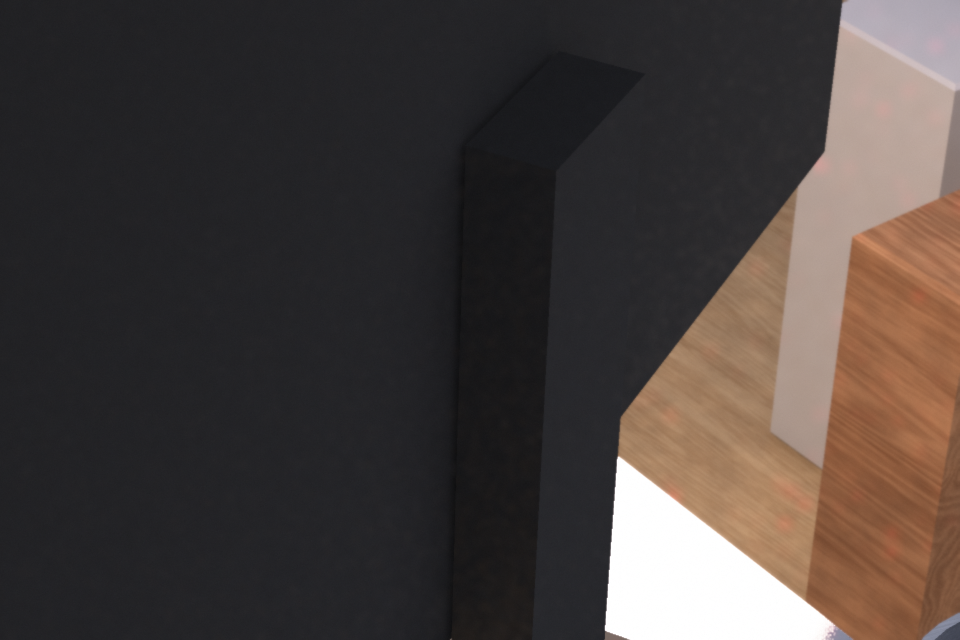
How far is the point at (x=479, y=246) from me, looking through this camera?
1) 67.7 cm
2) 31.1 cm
1

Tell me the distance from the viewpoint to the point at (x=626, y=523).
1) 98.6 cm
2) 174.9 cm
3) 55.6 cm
1

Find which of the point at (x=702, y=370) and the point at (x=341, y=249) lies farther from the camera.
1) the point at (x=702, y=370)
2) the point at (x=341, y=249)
1

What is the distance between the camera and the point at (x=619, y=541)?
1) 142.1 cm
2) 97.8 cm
2

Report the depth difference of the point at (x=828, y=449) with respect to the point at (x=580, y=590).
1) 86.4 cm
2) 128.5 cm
2

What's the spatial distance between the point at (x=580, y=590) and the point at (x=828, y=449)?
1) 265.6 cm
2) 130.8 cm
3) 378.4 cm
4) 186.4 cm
2

